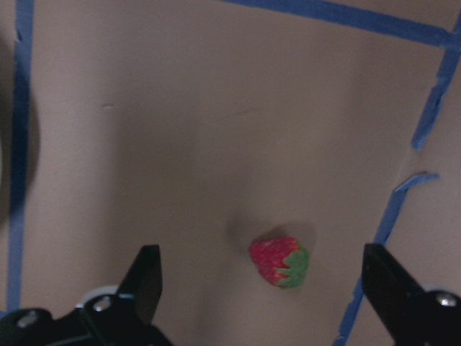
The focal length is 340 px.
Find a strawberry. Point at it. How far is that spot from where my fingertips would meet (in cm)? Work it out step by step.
Where the fingertips would meet: pixel (260, 253), depth ~ 15.9 cm
Strawberry: pixel (281, 259), depth ~ 19.7 cm
Ahead = object depth - fingertip depth = 19.7 - 15.9 = 3.8 cm
Right of the fingertips ~ 1.5 cm
Down from the fingertips ~ 1.3 cm
Distance = sqrt(ahead**2 + right**2 + down**2) = sqrt(3.8**2 + 1.5**2 + 1.3**2) = 4.3 cm
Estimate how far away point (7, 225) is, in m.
0.219
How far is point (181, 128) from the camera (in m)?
0.201
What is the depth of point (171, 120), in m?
0.199
